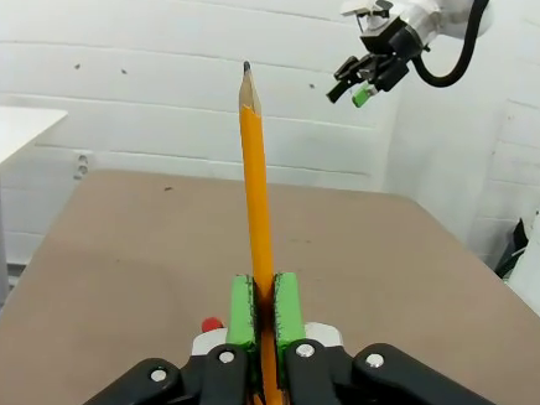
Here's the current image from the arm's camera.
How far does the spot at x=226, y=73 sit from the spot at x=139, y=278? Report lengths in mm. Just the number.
1244

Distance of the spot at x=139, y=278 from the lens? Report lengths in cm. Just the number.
44.4

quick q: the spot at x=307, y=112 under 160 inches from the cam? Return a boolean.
True

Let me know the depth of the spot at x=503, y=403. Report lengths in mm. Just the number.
337

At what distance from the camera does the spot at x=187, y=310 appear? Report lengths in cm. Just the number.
41.1

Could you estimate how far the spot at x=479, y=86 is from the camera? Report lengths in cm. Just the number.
170.0

